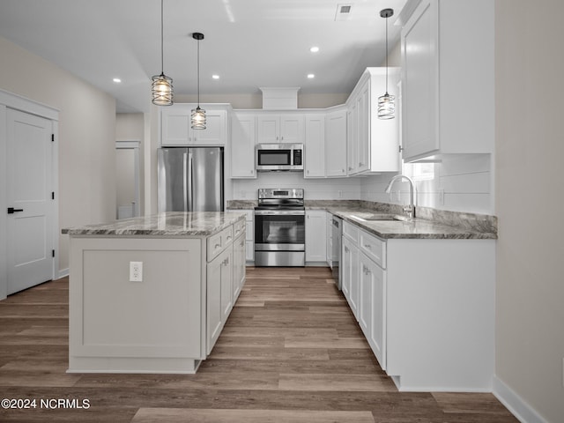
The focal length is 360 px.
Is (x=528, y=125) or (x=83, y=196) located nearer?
(x=528, y=125)

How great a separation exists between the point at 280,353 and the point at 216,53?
11.5ft

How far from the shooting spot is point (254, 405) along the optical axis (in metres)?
1.87

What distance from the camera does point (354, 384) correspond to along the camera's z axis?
6.80 feet

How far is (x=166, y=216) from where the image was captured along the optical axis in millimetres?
3277

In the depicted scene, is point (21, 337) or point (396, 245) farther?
point (21, 337)

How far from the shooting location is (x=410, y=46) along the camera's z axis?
93.8 inches

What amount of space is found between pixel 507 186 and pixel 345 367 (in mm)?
1428

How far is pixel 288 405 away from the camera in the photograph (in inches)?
73.4

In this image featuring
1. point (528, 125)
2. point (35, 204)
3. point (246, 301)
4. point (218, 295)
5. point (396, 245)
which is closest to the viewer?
point (528, 125)

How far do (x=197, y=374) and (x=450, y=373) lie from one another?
4.84 ft

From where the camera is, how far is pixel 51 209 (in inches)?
182

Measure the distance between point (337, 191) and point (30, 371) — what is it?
474cm

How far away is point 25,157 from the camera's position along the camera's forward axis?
418 cm

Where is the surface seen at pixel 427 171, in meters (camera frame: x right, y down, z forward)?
(1.26, -0.35, 3.08)

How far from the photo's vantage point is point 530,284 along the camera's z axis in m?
1.70

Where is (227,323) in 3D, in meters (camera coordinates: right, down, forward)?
(-0.46, 0.96, 3.04)

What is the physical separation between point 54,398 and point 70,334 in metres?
0.37

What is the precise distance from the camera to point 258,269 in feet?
17.5

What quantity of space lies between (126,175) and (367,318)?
6803mm

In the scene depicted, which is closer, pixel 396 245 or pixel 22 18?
pixel 396 245

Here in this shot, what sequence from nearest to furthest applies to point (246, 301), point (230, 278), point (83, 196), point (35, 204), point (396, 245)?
point (396, 245) → point (230, 278) → point (246, 301) → point (35, 204) → point (83, 196)

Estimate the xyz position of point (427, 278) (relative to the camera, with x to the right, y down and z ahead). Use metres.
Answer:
(0.82, 0.38, 2.01)
